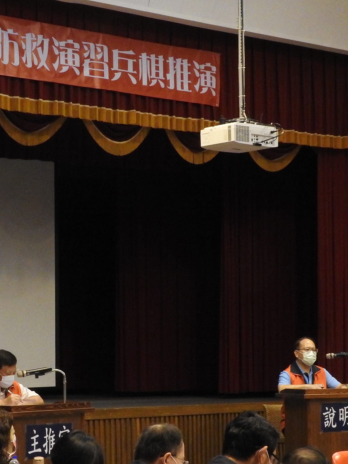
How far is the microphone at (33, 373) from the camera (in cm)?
920.0
